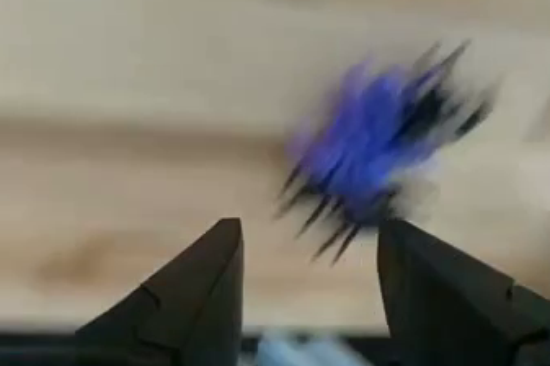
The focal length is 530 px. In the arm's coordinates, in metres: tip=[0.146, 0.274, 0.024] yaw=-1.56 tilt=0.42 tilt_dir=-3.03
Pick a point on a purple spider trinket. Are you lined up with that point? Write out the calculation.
Purple spider trinket: at (377, 144)
Where the gripper would land: (306, 141)
Error right in the picture ≈ 0.017 m
Error up in the picture ≈ 0.000 m
Picture right, in the arm's axes = (cos(yaw), sin(yaw)) = (cos(-1.56), sin(-1.56)) = (0.011, -1.000)
Picture up, in the arm's axes = (-sin(yaw), cos(yaw)) = (1.000, 0.011)
Move = error right * picture right + error up * picture up = 0.017 * (0.011, -1.000) + 0.000 * (1.000, 0.011) = (0.000, -0.017) m
New position = tip + move = (0.146, 0.274) + (0.000, -0.017) = (0.146, 0.257) m
Distance to move = sqrt(0.000^2 + (-0.017)^2) = 0.017 m
Lined up (within 0.02 m)? 0.017 < 0.02, so yes
